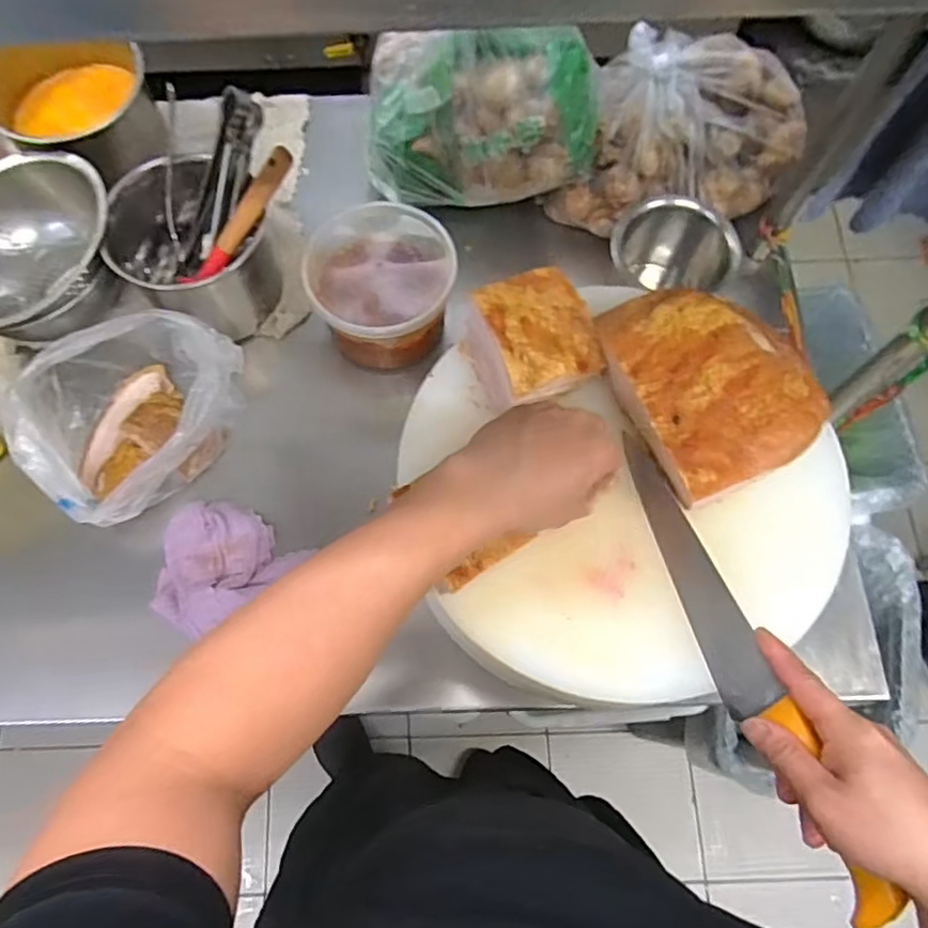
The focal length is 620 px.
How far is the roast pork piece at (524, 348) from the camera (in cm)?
51.4
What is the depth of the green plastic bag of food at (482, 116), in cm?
63.2
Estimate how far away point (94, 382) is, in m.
0.530
